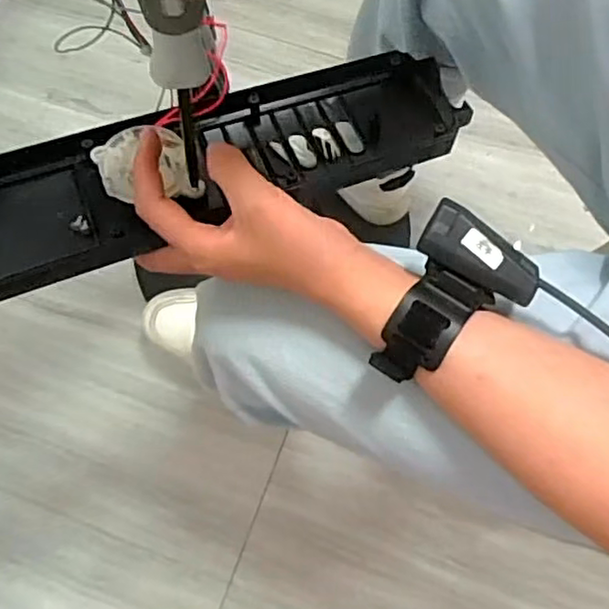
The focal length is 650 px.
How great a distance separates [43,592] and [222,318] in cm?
70.1

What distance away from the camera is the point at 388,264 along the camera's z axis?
14.52 inches

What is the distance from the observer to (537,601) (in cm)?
87.6

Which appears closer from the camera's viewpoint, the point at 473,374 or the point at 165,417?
the point at 473,374

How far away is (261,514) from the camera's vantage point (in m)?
0.915

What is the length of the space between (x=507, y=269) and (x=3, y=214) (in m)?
0.304

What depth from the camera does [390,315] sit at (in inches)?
13.79

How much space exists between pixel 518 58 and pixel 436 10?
0.101 m

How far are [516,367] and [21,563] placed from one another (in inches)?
33.42

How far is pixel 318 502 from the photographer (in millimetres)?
932

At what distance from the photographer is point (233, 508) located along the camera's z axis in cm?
94.2

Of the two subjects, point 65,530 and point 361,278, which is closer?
point 361,278

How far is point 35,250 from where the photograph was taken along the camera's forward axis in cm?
40.3

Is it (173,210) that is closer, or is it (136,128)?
(173,210)

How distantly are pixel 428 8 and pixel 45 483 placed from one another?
2.691 ft

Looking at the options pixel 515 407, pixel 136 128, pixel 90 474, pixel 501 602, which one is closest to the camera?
pixel 515 407

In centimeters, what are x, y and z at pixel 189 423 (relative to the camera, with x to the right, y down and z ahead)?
(-15.9, 16.4, 98.1)

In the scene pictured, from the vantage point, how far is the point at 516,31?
0.469 m

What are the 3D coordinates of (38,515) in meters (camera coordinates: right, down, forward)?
(-0.357, 0.279, 0.981)

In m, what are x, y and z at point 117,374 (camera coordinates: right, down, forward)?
(-0.269, 0.096, 1.006)

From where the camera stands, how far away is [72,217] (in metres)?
0.416

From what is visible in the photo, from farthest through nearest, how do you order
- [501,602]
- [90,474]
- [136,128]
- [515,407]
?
[90,474], [501,602], [136,128], [515,407]

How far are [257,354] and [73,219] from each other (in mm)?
141
